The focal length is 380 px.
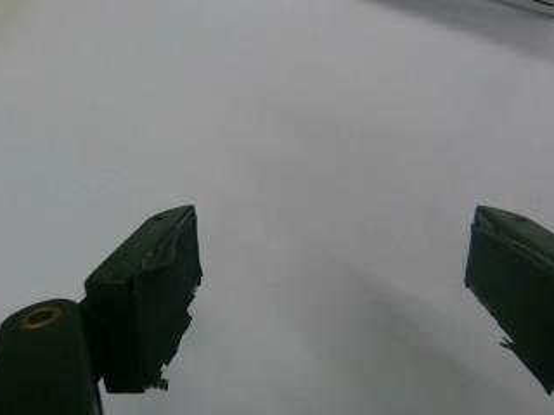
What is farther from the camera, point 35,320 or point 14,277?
point 14,277

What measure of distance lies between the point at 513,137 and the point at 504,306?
0.11 metres

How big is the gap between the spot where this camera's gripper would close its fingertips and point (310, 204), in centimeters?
3.9

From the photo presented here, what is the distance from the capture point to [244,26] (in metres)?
0.21

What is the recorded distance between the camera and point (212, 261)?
141 millimetres

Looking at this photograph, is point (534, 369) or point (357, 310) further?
point (357, 310)

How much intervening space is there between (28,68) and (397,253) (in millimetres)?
203

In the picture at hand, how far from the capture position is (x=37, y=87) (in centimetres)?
19.2

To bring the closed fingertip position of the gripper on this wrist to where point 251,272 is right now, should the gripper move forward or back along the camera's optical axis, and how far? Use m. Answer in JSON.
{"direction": "forward", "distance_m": 0.027}

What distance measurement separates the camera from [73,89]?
0.19m

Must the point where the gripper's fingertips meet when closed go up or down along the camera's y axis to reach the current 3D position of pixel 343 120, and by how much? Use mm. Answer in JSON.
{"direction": "up", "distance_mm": 46}

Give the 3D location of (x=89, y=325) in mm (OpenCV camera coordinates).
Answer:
(-32, 21, 67)

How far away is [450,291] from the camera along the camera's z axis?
0.424 feet

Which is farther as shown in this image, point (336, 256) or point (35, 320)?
point (336, 256)

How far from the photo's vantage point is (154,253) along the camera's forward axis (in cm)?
7.5

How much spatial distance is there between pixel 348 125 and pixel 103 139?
11.1cm

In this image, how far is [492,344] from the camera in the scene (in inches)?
4.71

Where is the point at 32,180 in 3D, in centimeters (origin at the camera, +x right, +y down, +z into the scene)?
(-10.3, -1.1, 16.5)

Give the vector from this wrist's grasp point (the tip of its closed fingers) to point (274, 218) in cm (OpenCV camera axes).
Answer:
(-1.7, -0.2, 3.7)

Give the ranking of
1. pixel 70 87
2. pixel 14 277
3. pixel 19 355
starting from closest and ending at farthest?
pixel 19 355 < pixel 14 277 < pixel 70 87

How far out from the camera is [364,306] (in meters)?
0.13

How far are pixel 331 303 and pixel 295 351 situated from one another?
0.067 ft

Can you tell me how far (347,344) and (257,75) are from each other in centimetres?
13.3

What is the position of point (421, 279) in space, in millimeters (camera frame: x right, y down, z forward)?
(52, 26, 132)

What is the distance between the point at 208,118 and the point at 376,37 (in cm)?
10.0

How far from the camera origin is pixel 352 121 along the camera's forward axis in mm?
169

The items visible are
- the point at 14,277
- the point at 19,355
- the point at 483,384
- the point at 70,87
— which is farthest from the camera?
the point at 70,87
